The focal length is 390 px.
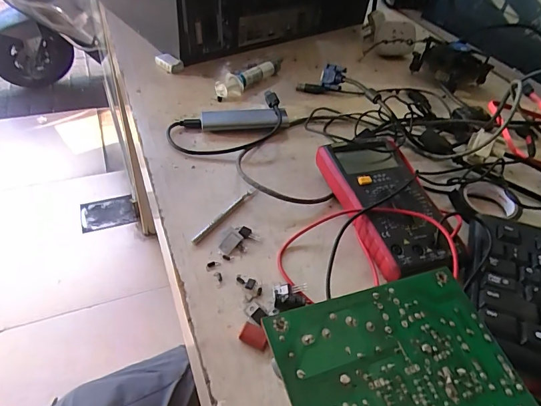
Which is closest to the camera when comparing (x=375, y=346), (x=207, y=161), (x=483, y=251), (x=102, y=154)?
(x=375, y=346)

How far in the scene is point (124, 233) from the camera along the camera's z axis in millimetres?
1230

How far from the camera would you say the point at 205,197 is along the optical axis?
0.385m

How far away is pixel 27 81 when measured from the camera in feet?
5.043

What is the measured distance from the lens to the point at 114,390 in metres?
0.513

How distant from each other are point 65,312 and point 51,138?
0.734 m

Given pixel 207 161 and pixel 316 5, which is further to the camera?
pixel 316 5

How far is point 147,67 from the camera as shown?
1.788 feet

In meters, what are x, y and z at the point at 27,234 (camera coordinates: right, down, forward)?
(-0.744, 0.097, 1.192)

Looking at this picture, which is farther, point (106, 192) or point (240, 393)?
point (106, 192)

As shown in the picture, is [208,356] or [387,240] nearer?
[208,356]

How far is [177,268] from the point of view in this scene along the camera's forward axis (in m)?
0.323

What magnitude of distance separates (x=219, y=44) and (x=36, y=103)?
4.352 feet

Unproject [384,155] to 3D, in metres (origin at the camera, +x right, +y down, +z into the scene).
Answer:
(0.118, -0.049, 0.401)

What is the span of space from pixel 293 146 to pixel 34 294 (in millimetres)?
979

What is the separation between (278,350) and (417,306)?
0.241 ft

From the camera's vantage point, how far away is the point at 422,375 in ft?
0.551

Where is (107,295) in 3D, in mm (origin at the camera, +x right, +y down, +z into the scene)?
(-463, 263, 1109)

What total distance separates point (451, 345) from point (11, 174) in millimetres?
1549

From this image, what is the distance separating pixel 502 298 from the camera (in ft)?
0.982

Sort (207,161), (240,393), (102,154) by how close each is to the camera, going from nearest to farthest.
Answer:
1. (240,393)
2. (207,161)
3. (102,154)

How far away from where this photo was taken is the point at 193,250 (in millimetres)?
336

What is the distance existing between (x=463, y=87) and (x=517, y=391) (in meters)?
0.487
